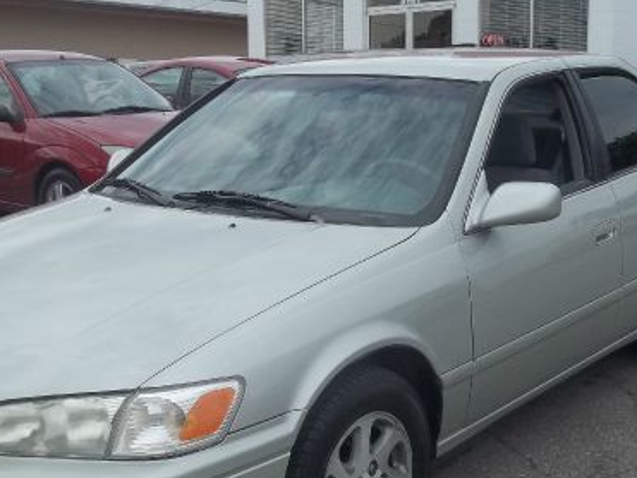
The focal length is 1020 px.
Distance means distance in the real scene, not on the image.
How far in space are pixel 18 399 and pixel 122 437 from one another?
28cm

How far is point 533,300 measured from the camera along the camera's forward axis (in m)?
3.62

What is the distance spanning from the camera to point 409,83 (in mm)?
3857

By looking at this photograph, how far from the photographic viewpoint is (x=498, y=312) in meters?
3.45

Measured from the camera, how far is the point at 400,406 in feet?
9.94

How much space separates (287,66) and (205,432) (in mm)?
2222

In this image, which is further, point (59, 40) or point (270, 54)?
point (59, 40)

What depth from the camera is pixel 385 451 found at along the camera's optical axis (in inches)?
119

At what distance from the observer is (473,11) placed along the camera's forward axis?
16.5m

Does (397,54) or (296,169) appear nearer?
(296,169)

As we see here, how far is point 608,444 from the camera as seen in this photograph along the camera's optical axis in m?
4.17

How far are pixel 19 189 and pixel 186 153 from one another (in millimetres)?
4506

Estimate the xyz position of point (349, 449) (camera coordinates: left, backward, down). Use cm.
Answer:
(-9, -291, 60)

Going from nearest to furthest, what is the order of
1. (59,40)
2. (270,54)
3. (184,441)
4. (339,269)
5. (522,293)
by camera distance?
(184,441)
(339,269)
(522,293)
(270,54)
(59,40)

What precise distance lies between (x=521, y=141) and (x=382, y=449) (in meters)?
1.43

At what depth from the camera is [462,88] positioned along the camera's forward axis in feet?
12.4

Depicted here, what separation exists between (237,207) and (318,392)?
1000 mm

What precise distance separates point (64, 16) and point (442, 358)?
30.3m

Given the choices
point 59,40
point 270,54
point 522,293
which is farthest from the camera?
point 59,40

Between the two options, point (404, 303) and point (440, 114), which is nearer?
point (404, 303)

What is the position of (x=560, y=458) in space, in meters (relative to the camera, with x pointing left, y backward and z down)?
(-0.96, -4.03, 0.87)

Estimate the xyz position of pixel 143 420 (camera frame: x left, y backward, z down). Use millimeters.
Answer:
(420, -2432, 435)

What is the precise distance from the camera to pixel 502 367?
11.5 feet
